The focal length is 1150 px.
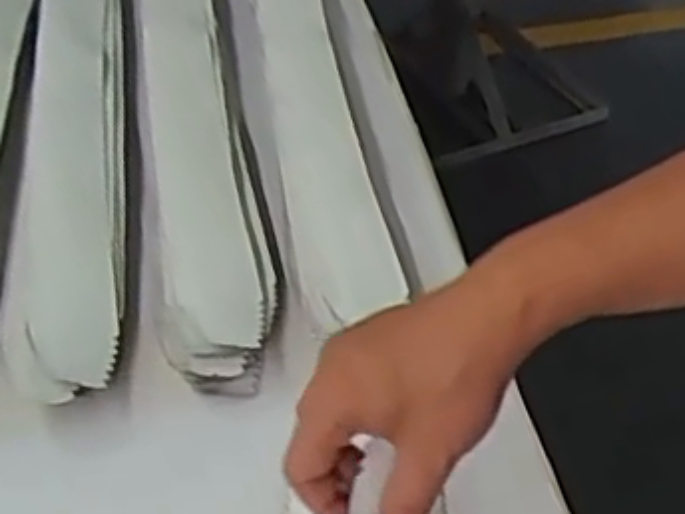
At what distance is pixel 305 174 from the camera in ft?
2.433

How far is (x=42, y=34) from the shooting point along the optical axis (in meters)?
0.866

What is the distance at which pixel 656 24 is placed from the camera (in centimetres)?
225.5

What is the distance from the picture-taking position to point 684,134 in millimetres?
2159

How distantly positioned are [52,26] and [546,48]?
1.441m

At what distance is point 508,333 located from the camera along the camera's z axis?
1.511 ft

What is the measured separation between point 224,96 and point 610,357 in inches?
16.68

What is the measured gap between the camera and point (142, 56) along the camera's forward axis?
88.9 centimetres

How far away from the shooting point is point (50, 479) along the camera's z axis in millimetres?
617

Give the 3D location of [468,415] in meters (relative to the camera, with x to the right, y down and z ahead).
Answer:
(0.052, 0.065, 0.479)

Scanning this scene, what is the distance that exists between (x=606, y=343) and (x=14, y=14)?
1.981ft

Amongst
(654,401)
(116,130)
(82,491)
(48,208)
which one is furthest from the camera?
(116,130)

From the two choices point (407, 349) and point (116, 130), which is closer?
point (407, 349)

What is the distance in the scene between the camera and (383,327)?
0.502 metres

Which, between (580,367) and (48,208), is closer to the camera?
(580,367)

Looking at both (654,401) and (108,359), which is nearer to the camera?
(654,401)

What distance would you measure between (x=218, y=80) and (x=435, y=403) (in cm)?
45.4

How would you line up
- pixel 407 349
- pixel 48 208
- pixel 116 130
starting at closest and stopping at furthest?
pixel 407 349 → pixel 48 208 → pixel 116 130

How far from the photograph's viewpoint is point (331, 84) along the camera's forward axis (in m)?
0.867

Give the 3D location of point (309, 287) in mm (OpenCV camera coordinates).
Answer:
(-20, 19, 703)

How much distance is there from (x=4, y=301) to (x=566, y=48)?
1640mm

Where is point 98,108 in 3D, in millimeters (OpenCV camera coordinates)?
(-183, -111, 855)

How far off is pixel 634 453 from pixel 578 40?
1774mm
